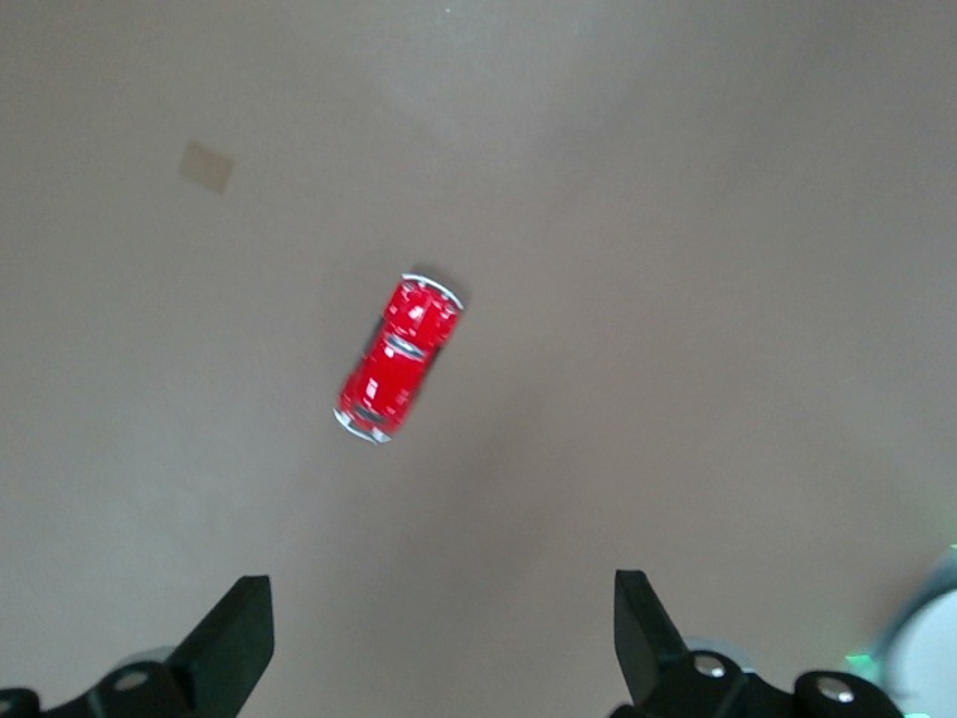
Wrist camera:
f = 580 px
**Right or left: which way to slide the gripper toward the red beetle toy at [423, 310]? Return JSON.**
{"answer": "left"}

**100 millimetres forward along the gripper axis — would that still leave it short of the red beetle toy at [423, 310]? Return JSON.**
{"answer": true}

